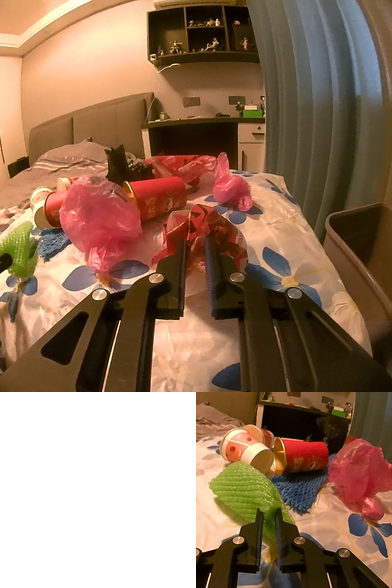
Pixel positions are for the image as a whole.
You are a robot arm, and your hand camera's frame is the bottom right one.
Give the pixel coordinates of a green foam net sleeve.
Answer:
[244, 490]

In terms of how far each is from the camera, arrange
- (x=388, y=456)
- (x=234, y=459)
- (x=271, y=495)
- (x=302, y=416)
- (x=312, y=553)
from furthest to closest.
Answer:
(x=302, y=416) > (x=388, y=456) > (x=234, y=459) > (x=271, y=495) > (x=312, y=553)

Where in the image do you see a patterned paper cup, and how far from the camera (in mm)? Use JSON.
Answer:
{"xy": [244, 447], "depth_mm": 210}

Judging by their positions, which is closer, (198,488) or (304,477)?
(198,488)

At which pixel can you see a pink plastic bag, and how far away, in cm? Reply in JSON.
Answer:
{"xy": [361, 474], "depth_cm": 18.6}

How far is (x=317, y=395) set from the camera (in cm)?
160.2

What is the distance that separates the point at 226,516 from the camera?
162 mm

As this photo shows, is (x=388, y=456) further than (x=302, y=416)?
No

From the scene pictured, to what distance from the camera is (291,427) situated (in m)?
1.535

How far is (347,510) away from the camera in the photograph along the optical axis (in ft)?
0.666

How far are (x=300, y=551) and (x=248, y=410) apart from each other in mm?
1644

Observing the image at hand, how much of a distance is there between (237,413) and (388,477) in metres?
1.606

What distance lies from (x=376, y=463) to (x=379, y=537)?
0.105 m

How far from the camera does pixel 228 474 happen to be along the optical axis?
0.490ft

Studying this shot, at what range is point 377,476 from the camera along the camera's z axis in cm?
19.7

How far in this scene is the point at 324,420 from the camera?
0.930 feet

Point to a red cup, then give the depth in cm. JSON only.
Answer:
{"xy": [301, 459], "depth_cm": 21.6}

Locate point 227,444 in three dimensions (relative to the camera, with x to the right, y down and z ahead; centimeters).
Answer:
(-11.2, -7.8, 22.0)

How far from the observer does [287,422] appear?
150.8 cm

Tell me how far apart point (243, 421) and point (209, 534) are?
1.550 m

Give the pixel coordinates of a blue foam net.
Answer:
(299, 488)

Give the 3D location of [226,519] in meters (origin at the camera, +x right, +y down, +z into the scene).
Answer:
(-0.079, 0.037, 0.159)
